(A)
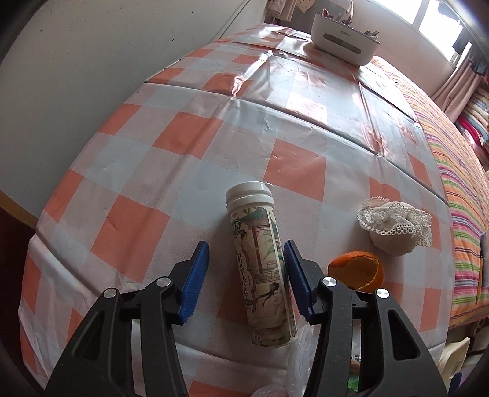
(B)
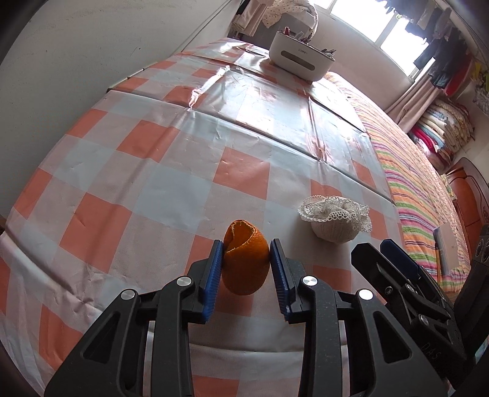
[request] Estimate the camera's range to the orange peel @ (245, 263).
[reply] The camera is separated from the orange peel @ (245, 263) by 10.8 centimetres.
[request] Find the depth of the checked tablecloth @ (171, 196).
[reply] The estimated depth of the checked tablecloth @ (171, 196) from the camera is 15.6 centimetres.
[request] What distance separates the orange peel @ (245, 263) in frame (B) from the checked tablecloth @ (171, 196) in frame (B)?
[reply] The real-world distance between the orange peel @ (245, 263) in frame (B) and the checked tablecloth @ (171, 196) in frame (B) is approximately 9.0 centimetres.
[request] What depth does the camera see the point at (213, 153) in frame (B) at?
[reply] The distance between the lens and the point at (213, 153) in frame (B) is 19.8 centimetres.
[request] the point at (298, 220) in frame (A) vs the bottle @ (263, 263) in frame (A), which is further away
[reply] Between the point at (298, 220) in frame (A) and the bottle @ (263, 263) in frame (A), the object deeper in the scene is the point at (298, 220) in frame (A).
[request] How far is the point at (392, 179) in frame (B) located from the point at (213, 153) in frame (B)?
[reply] The distance of the point at (392, 179) in frame (B) from the point at (213, 153) in frame (B) is about 47.0 centimetres.
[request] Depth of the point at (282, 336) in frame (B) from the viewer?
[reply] The z-distance from the camera to the point at (282, 336) in frame (B) is 12.2 centimetres.
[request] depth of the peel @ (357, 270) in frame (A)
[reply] Judging by eye, the peel @ (357, 270) in frame (A) is 10.6 centimetres from the camera.
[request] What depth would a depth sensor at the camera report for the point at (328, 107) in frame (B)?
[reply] The point at (328, 107) in frame (B) appears at a camera distance of 42.4 centimetres.
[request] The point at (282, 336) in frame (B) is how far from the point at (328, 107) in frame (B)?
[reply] The actual distance between the point at (328, 107) in frame (B) and the point at (282, 336) in frame (B) is close to 50.7 centimetres.
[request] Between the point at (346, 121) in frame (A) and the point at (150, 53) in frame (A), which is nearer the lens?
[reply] The point at (150, 53) in frame (A) and the point at (346, 121) in frame (A) differ in depth, and the closer of them is the point at (346, 121) in frame (A).
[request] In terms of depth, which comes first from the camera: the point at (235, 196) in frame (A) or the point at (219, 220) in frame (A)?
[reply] Of the point at (235, 196) in frame (A) and the point at (219, 220) in frame (A), the one in front from the camera's view is the point at (235, 196) in frame (A).
